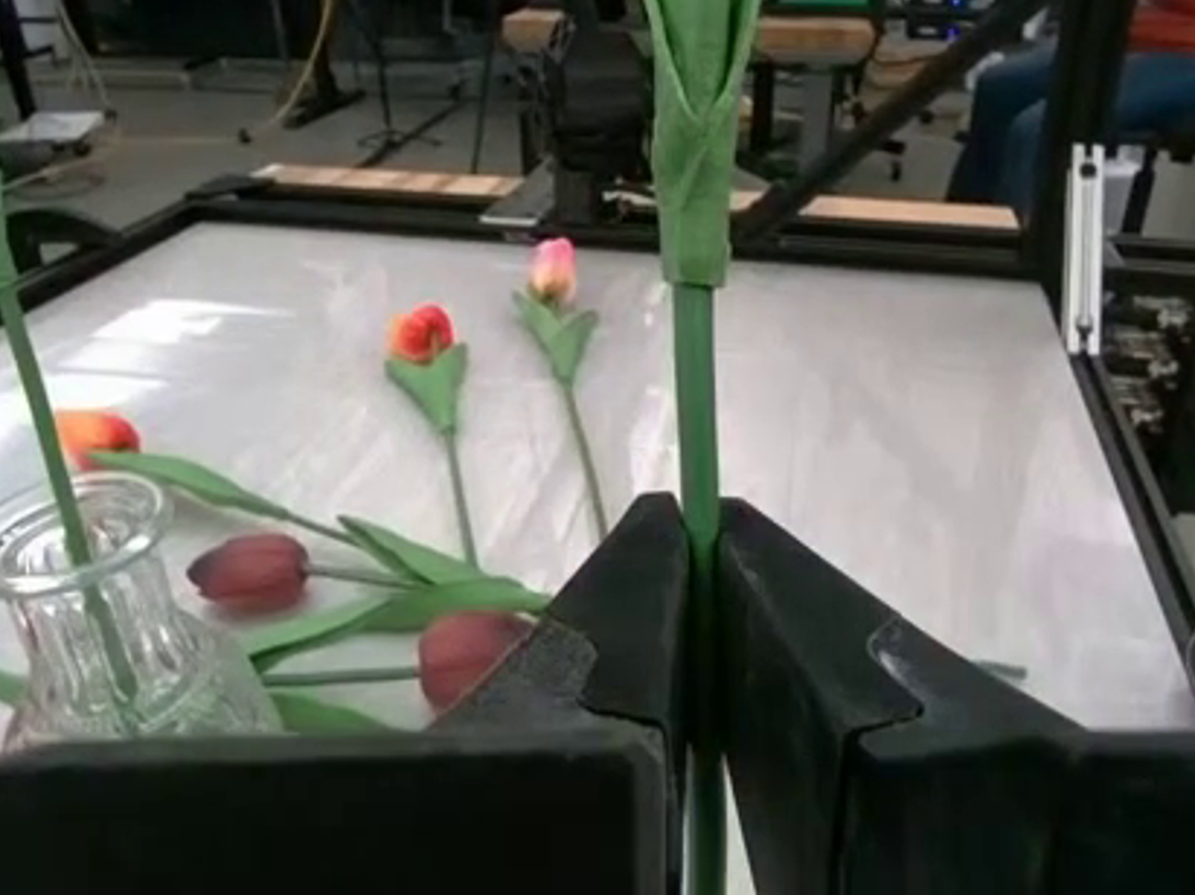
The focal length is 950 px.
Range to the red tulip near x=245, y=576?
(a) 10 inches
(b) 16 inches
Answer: b
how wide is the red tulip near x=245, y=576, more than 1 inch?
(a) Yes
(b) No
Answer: a
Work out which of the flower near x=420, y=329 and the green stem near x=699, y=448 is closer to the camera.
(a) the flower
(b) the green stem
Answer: b
